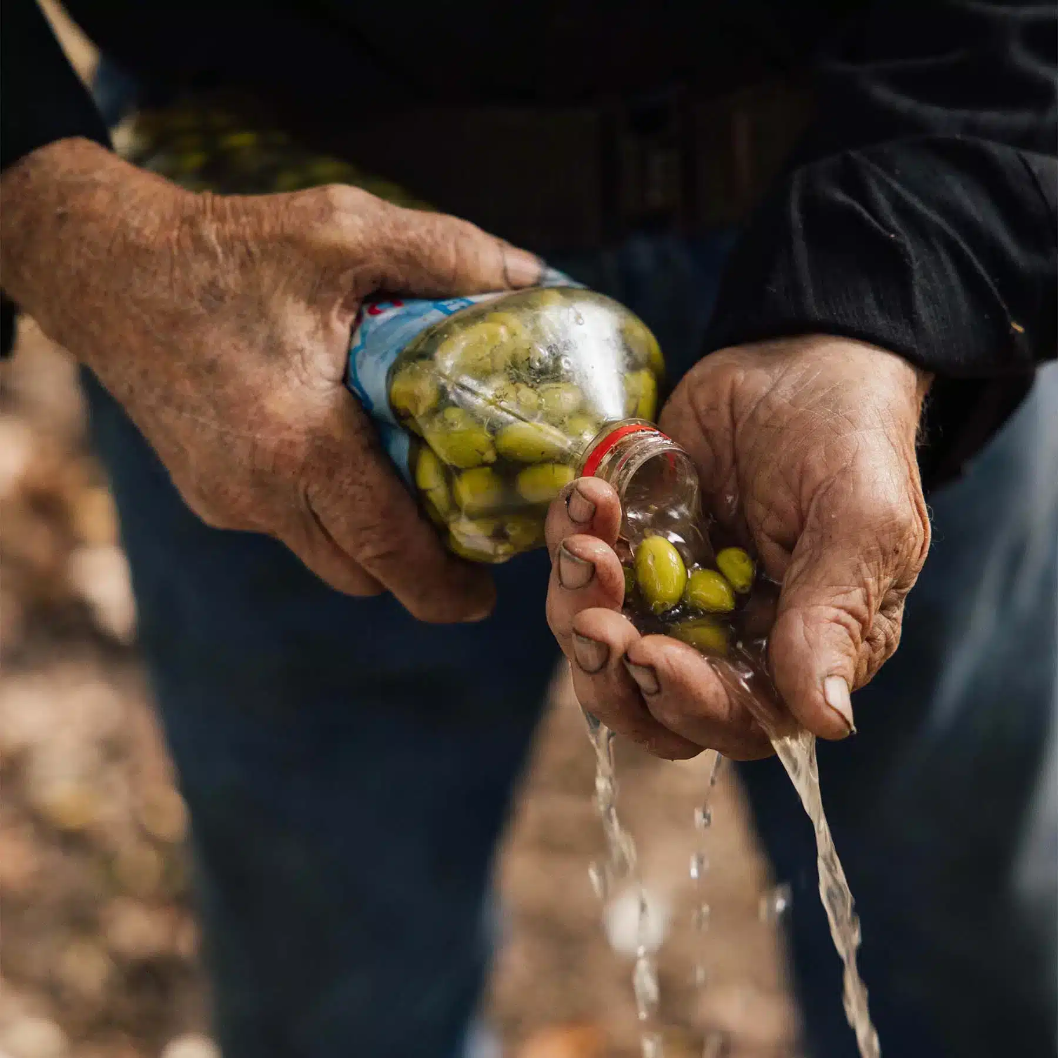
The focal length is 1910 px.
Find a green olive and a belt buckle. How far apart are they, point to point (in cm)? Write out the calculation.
Green olive: pixel (660, 573), depth ≈ 56.7 cm
Belt buckle: pixel (650, 161), depth ≈ 70.9 cm
Gap across the image ≈ 15.0 cm
Depth gap = 70.9 - 56.7 = 14.2 cm
Total distance = sqrt(gap across the image^2 + depth gap^2) = sqrt(15.0^2 + 14.2^2) = 20.7 cm
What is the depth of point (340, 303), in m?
0.613
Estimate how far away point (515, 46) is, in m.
0.678
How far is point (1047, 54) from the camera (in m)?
0.645
